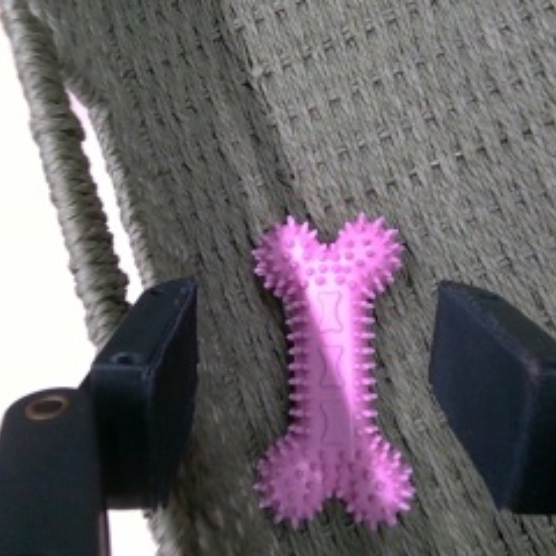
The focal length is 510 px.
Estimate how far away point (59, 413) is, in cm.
6.6
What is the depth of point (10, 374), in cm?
24.1
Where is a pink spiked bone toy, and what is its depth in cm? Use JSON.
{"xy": [332, 371], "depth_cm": 18.8}
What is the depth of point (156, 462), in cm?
7.4
